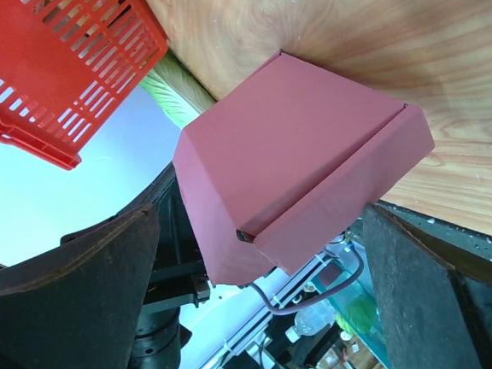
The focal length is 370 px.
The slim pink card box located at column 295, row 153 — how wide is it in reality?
Maybe 4.2 in.
